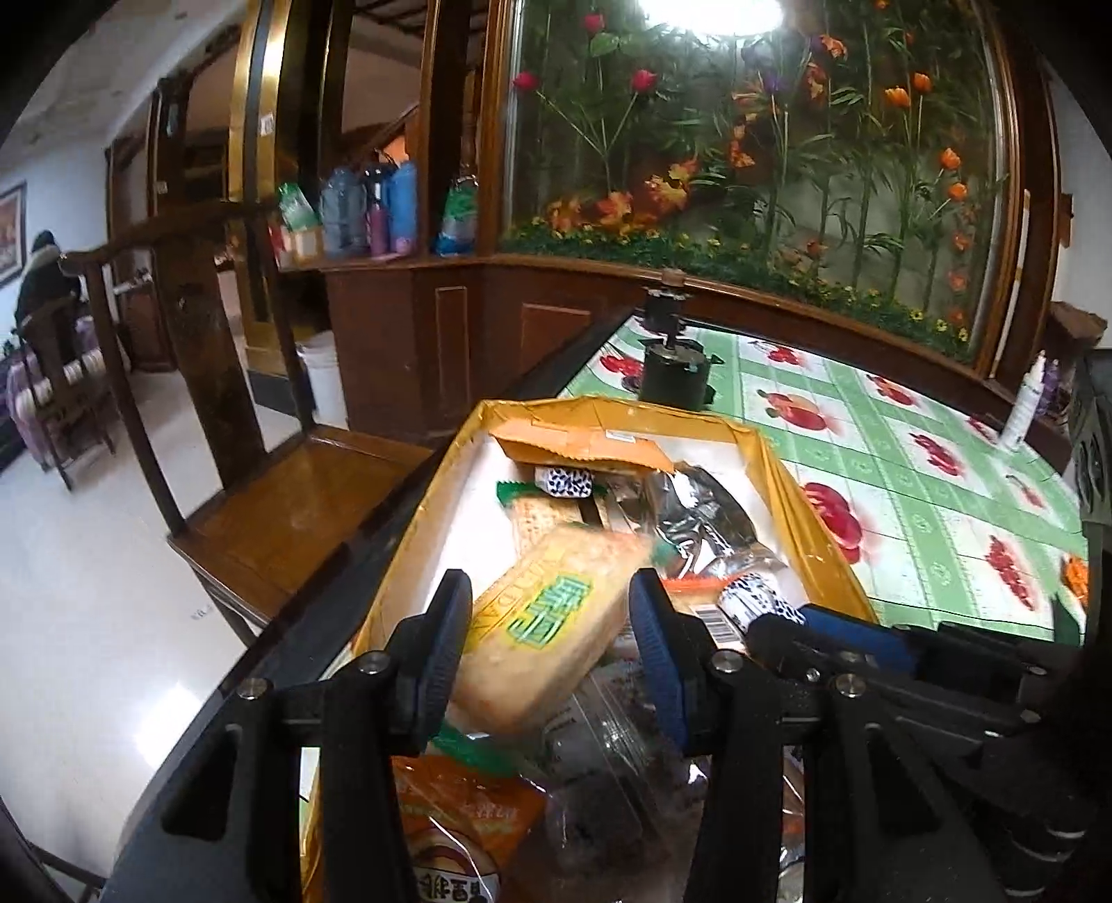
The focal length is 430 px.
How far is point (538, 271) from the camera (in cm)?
124.4
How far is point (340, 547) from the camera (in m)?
0.209
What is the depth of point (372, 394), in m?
1.526
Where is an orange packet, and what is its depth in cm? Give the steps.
Location: (527, 440)
Opposite edges: (495, 437), (667, 456)
Apparent size = sqrt((667 - 495)**2 + (456 - 437)**2) = 173 px
Real size ~ 7.8 cm
Depth = focal length * real size / apparent size = 430 * 7.8 / 173 = 19.4 cm
